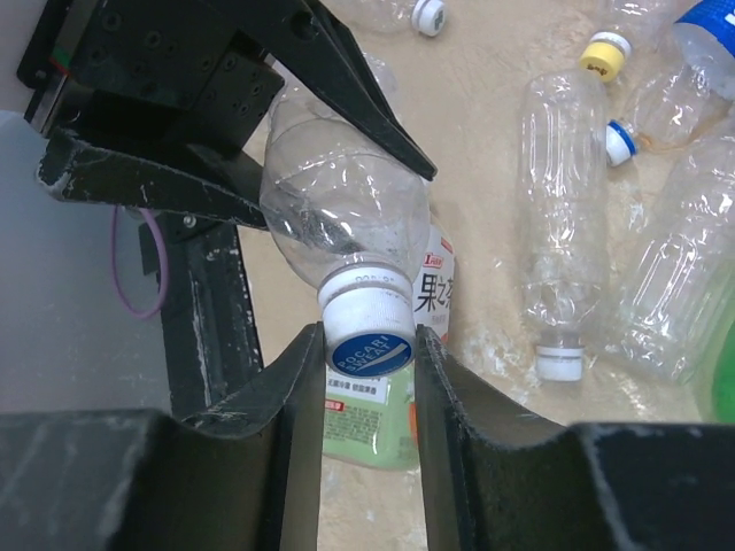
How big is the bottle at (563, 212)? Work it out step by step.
Real size ≈ 20.9 cm
Opposite edges: (561, 71), (566, 380)
Apparent size = √((566 − 561)² + (380 − 71)²) = 309 px
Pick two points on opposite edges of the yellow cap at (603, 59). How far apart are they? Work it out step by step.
Real size ≈ 3.0 cm
Opposite edges: (586, 48), (619, 70)
Apparent size = √((619 − 586)² + (70 − 48)²) = 40 px
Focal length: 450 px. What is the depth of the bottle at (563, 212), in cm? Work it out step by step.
Depth = focal length × real size / apparent size = 450 × 20.9 / 309 = 30.4 cm
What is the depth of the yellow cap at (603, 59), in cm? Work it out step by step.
Depth = focal length × real size / apparent size = 450 × 3.0 / 40 = 33.8 cm
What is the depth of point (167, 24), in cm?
13.3
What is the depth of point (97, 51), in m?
0.122
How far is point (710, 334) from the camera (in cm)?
27.1
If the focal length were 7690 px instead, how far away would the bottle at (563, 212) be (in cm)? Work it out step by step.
Depth = focal length × real size / apparent size = 7690 × 20.9 / 309 = 520.1 cm
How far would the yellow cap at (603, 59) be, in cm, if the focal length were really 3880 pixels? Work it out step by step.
Depth = focal length × real size / apparent size = 3880 × 3.0 / 40 = 291.0 cm
